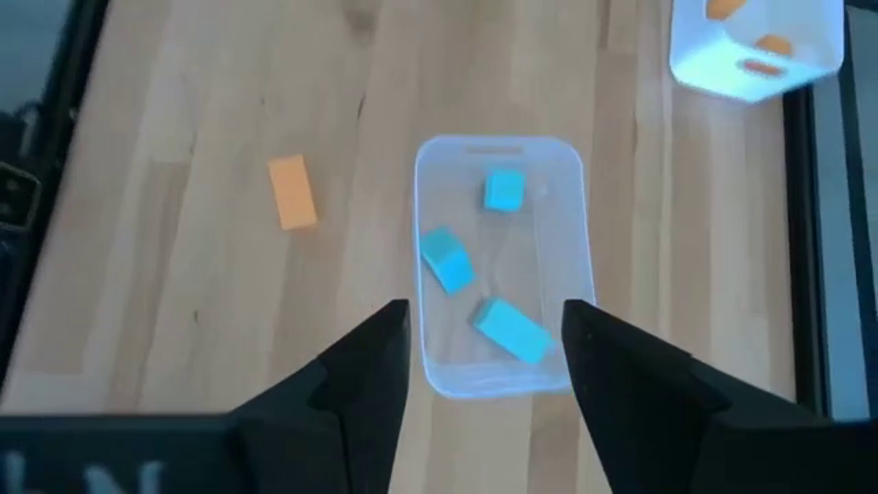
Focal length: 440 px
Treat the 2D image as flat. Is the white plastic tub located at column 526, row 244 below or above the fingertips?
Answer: above
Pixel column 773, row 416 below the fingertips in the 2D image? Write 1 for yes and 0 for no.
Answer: 1
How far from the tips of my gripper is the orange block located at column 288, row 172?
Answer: 32.8 centimetres
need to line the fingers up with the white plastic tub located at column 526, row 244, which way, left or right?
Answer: right
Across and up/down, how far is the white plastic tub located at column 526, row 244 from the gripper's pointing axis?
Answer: right: 7.6 centimetres; down: 9.8 centimetres
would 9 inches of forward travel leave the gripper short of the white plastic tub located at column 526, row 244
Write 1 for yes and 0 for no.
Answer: 1
